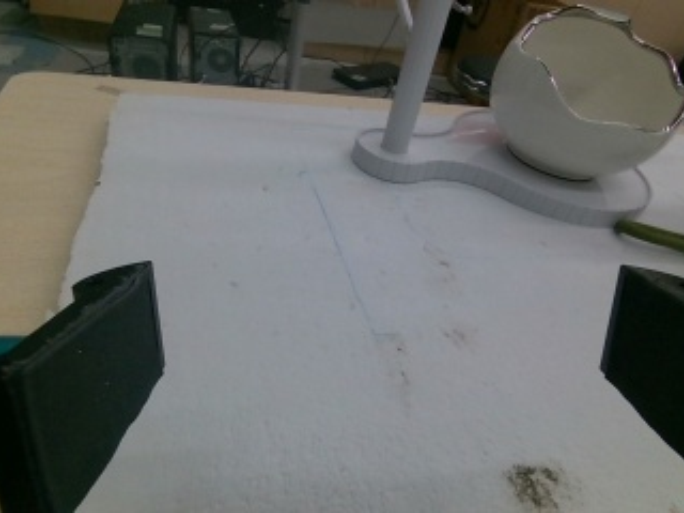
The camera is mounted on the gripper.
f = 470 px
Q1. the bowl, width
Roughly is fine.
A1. about 126 mm

